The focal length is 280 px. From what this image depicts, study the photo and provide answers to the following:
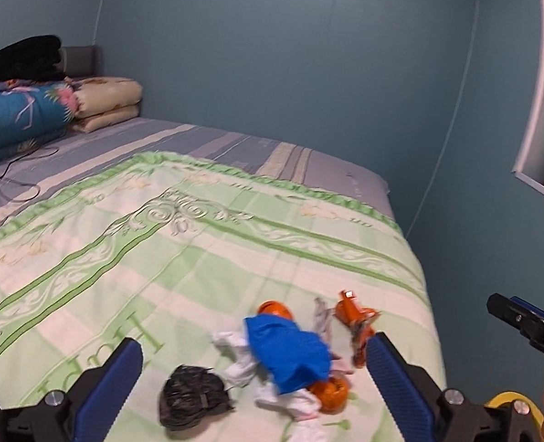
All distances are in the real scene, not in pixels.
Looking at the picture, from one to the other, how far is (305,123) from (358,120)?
1.082 feet

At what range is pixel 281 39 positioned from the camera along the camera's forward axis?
1.48m

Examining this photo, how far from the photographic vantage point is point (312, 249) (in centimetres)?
60.1

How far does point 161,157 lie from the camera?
945mm

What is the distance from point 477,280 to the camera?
82.8 cm

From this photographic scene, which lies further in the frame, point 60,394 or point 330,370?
point 330,370

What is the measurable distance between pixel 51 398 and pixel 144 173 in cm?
83.6

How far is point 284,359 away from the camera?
0.923 ft

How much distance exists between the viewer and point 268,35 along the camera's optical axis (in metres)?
1.48

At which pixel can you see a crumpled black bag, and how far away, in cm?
(194, 395), 21.9 cm

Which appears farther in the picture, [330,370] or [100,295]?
[100,295]

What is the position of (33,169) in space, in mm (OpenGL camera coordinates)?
(-956, 256, -823)

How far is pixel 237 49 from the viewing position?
5.114 feet

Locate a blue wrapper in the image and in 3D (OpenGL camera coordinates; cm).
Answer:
(290,354), at (2.3, -14.9, -29.0)

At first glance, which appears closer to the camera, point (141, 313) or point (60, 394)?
point (60, 394)

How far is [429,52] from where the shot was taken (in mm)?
1270

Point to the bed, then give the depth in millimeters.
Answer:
(208, 242), 557 millimeters

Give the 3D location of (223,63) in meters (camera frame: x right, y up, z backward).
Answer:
(-0.297, 1.045, -1.619)

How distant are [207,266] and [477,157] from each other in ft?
4.22

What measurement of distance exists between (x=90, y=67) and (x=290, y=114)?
1.68 metres
